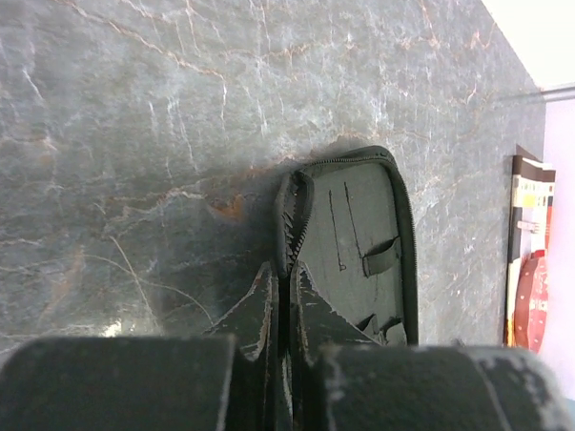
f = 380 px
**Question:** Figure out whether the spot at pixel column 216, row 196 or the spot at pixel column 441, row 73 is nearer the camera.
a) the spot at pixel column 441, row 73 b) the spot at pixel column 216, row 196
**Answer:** b

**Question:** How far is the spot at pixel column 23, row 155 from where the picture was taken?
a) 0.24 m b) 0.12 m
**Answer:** b

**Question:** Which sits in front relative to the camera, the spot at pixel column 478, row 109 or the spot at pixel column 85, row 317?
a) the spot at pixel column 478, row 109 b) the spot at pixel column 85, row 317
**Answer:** b

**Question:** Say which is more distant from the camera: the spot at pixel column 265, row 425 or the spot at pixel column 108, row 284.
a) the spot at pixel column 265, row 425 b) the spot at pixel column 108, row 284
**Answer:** b

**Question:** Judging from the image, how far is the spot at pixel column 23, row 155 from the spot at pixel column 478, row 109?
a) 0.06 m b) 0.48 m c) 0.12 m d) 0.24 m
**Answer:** b

